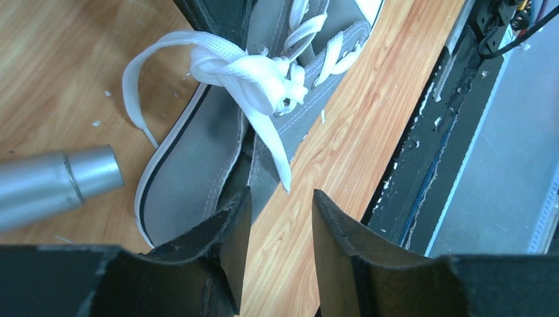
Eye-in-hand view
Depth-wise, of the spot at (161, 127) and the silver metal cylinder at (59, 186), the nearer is the silver metal cylinder at (59, 186).
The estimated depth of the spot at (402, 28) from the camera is 285 mm.
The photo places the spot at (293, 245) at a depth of 248 mm.
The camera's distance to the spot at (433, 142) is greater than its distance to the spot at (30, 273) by 306 mm.
